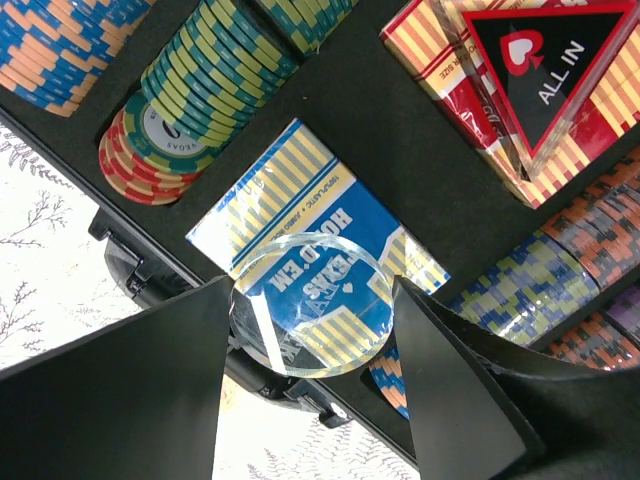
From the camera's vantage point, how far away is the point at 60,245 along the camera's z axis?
224 mm

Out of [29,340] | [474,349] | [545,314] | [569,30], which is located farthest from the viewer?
[29,340]

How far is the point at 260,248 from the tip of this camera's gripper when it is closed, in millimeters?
26

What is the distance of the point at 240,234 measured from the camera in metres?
0.156

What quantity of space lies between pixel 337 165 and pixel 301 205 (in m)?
0.021

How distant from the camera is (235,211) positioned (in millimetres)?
153

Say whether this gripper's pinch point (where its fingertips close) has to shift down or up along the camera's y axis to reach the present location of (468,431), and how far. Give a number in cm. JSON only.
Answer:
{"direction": "down", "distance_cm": 2.0}

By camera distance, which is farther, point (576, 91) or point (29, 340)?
point (29, 340)

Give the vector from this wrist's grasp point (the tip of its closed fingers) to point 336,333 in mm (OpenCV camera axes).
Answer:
(10, 21, 15)

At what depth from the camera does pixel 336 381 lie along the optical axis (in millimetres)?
188

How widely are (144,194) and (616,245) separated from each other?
0.187 meters

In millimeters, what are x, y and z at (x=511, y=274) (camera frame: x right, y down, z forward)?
(82, 14, 164)

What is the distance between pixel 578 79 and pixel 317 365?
0.145 metres

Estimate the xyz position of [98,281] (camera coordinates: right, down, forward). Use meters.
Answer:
(-0.131, 0.024, 0.231)

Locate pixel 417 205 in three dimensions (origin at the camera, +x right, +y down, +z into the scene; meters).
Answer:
(0.041, -0.015, 0.161)

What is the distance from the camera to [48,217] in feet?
0.718

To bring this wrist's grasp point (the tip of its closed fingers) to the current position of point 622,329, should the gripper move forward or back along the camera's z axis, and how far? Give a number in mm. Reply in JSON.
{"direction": "forward", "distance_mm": 22}

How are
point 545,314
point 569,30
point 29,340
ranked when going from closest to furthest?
point 569,30
point 545,314
point 29,340

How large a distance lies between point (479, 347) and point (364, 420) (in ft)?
0.438

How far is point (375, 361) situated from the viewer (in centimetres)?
18.5

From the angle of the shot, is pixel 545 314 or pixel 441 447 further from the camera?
pixel 545 314

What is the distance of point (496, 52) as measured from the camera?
13.1 cm

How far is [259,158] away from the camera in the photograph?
149 millimetres

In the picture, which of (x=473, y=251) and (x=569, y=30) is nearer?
(x=569, y=30)

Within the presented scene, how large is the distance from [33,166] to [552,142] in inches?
9.80

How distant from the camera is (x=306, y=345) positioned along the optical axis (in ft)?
0.541

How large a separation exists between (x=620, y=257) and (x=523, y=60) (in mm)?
86
